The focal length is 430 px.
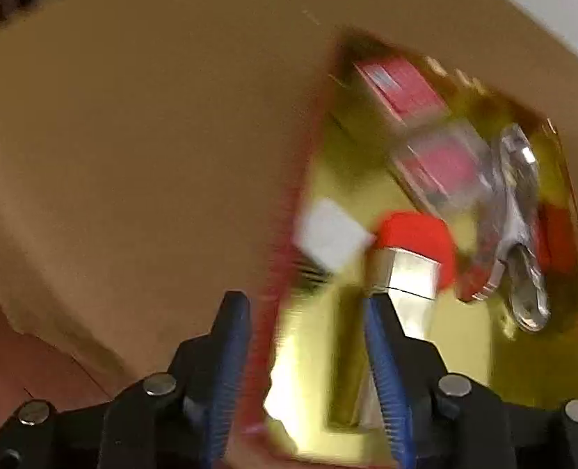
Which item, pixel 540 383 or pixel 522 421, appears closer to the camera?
pixel 522 421

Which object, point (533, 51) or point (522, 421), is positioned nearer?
point (522, 421)

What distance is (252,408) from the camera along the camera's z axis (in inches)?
5.80

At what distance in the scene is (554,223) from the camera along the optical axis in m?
0.246

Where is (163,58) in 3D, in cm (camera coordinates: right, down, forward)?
(-8.9, -12.1, 27.2)

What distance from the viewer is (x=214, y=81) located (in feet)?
0.893

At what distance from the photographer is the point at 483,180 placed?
251 mm

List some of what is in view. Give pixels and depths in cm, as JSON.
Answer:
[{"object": "gold tray", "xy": [535, 368], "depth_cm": 22.6}, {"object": "metal clip", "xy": [519, 237], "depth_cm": 22.3}, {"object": "white block", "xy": [331, 234], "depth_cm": 19.9}, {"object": "red round case", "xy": [418, 237], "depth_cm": 22.5}, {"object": "red carton", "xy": [397, 85], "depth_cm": 23.6}, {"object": "silver ribbed lighter", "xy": [404, 286], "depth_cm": 19.4}]

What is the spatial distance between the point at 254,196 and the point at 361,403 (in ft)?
0.411

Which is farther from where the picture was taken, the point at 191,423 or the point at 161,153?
the point at 161,153

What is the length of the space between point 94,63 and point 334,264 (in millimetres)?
213

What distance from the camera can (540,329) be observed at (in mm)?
231

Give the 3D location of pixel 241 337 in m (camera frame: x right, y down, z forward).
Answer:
(-0.012, 0.026, 0.105)

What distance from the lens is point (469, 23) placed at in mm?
398

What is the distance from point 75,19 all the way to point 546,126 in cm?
36.8

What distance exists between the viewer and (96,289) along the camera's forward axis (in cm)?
20.0

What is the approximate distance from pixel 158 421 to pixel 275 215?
174mm

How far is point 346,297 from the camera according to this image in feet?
0.694
